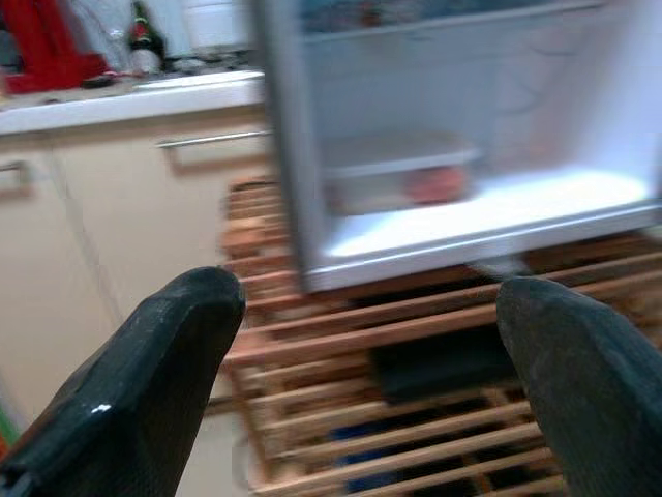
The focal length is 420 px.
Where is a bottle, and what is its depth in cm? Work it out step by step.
Pixel: (146, 41)
Opposite edges: (130, 39), (159, 34)
Size in pixels = sqrt((159 - 130)**2 + (39 - 34)**2) = 29 px
Real size ~ 7.1 cm
Distance from the camera = focal length * real size / size in pixels = 420 * 7.1 / 29 = 102.8 cm
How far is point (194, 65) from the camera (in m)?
0.839
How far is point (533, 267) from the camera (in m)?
0.452
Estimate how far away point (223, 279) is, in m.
0.093
